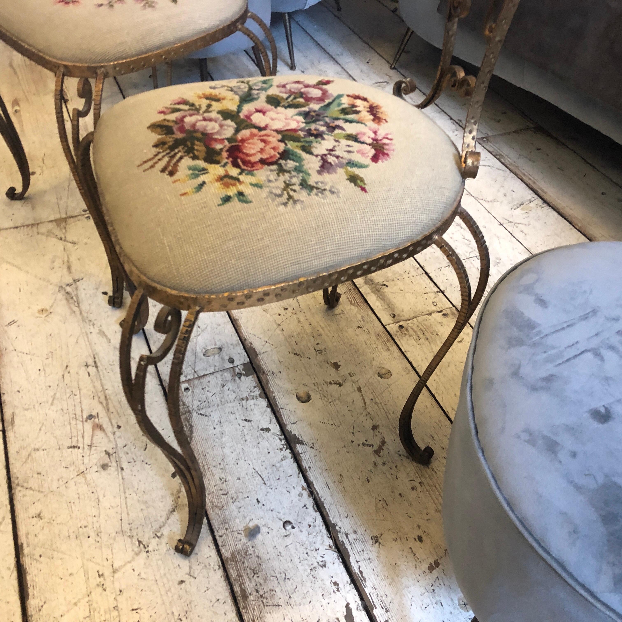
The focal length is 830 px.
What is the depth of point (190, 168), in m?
1.057
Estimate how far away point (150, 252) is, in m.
0.996
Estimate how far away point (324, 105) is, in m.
1.181
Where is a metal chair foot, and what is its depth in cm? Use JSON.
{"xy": [138, 402], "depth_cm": 104.9}
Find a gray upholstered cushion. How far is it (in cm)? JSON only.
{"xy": [267, 180], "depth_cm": 104.4}
